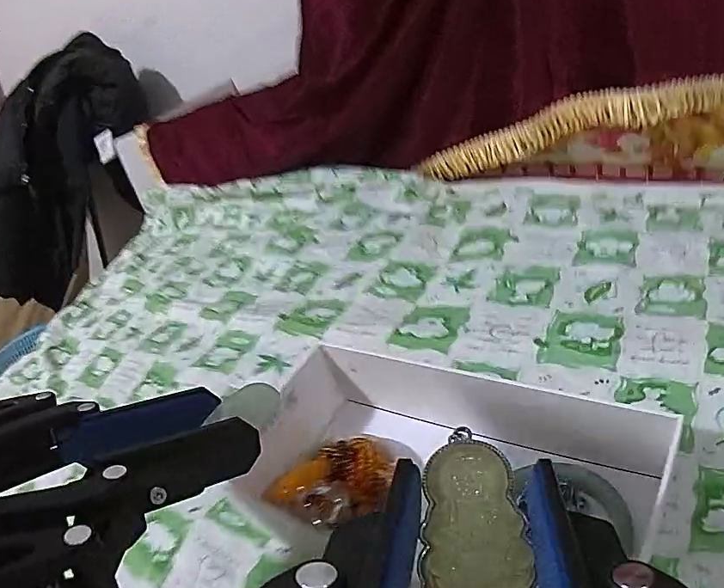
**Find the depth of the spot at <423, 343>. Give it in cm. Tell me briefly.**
32 cm from the camera.

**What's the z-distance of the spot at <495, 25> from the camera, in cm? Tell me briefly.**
About 39 cm.

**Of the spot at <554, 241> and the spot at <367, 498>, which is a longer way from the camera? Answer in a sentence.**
The spot at <554, 241> lies farther out.

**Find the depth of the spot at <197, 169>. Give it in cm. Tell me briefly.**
Estimated at 61 cm.

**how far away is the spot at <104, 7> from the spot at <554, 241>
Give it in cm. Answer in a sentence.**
The distance is about 116 cm.

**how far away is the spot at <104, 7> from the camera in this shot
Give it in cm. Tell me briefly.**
Roughly 98 cm.

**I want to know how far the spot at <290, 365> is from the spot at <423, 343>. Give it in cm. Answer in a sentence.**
The distance is about 9 cm.

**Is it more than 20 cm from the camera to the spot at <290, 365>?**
yes

